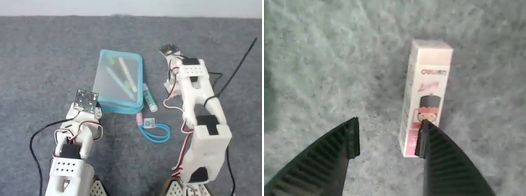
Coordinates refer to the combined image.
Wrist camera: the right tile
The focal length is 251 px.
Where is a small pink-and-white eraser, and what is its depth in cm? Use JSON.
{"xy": [427, 93], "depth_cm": 11.8}
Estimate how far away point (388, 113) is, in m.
0.14
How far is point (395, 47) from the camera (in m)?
0.12
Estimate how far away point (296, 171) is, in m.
0.09
